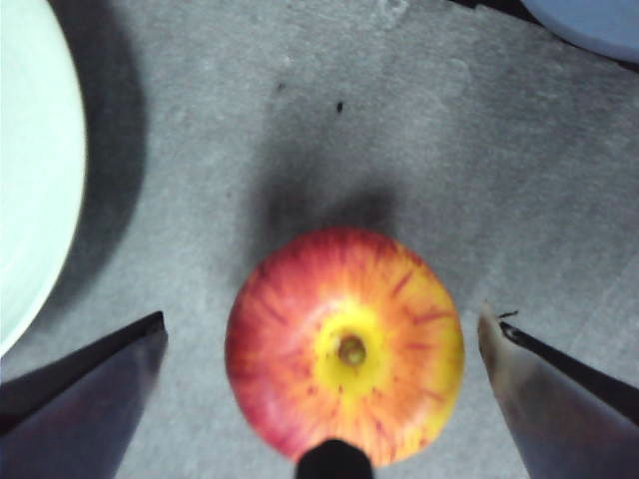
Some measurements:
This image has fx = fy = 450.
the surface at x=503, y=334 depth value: 11.9 cm
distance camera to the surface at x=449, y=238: 18.0 cm
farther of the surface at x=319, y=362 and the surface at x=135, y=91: the surface at x=135, y=91
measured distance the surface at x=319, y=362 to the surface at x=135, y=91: 13.2 cm
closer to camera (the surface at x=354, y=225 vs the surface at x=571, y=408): the surface at x=571, y=408
